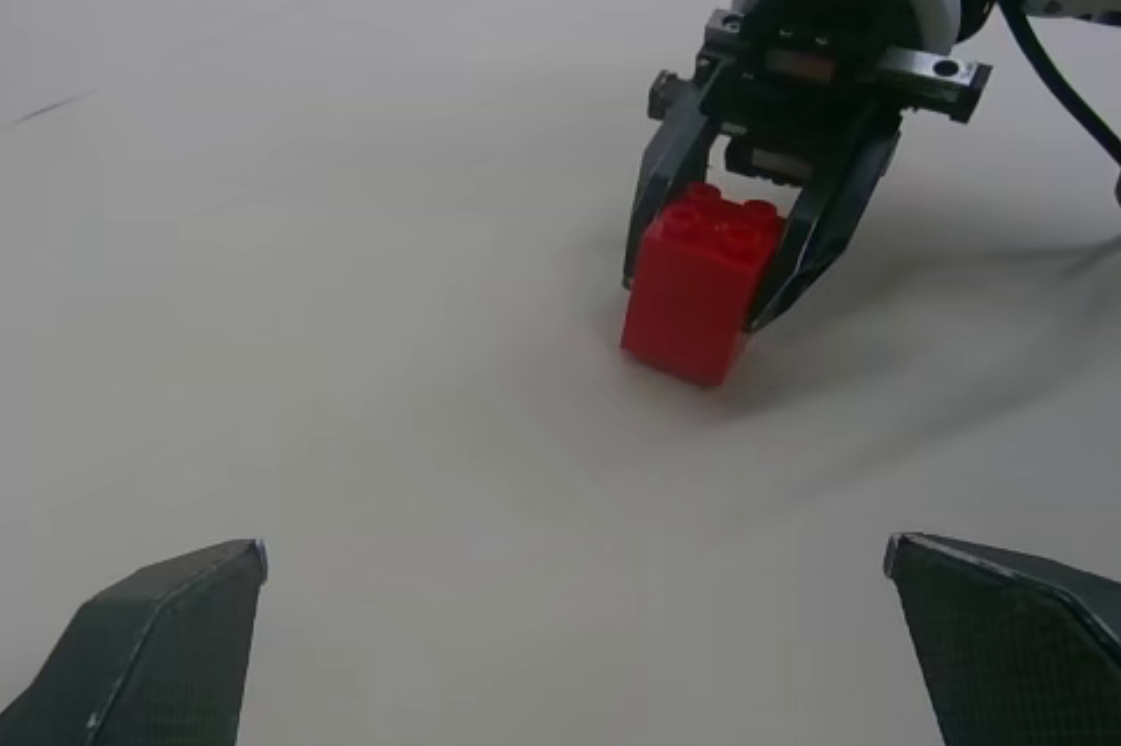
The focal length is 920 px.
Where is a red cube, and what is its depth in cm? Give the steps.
Position in the image: (701, 289)
Opposite edges: (662, 370), (725, 200)
Apparent size = √((725 - 662)² + (370 - 200)²) = 181 px
Actual size ≈ 4.7 cm
Distance from the camera = focal length · actual size / apparent size = 920 · 4.7 / 181 = 23.9 cm
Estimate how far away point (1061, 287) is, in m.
0.297
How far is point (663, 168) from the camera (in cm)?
24.8
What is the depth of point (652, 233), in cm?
23.5
